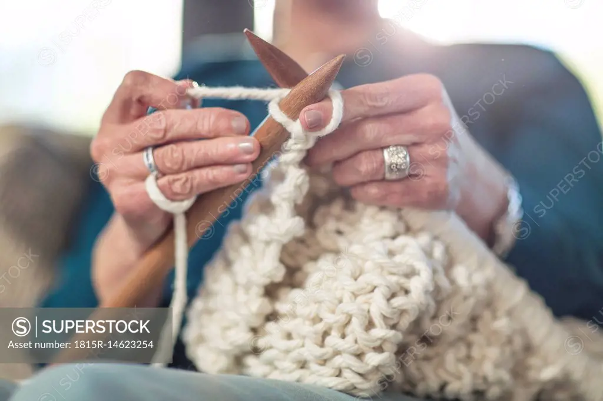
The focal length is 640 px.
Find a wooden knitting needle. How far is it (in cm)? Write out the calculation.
Position in the image: (224, 196)
Endpoints: (67, 361), (340, 56)
Size in pixels = sqrt((340 - 67)^2 + (361 - 56)^2) = 409 px
Actual size ≈ 27.0 cm
Distance = focal length * actual size / size in pixels = 640 * 27.0 / 409 = 42.2 cm
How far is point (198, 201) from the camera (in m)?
0.427
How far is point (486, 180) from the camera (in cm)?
49.4
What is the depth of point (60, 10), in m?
0.486
